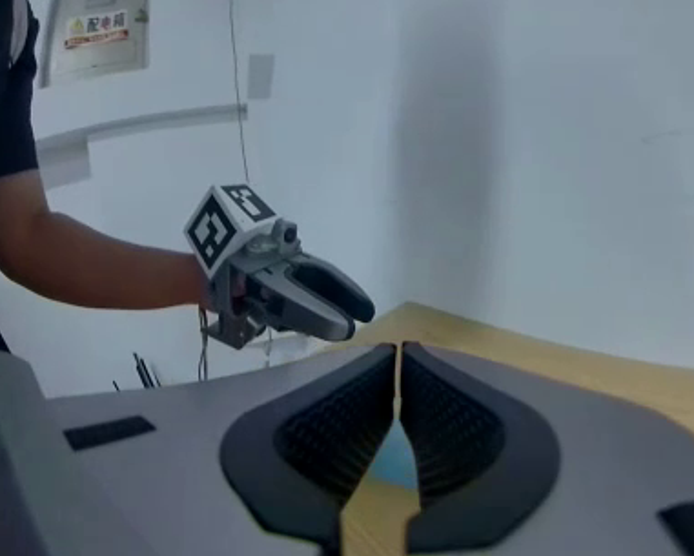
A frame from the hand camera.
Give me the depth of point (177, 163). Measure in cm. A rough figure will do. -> 99
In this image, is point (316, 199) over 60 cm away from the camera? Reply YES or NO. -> YES
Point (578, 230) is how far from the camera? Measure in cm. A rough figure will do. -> 28
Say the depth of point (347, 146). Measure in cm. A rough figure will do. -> 67
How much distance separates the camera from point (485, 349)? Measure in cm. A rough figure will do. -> 43
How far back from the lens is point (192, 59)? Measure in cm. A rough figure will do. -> 86
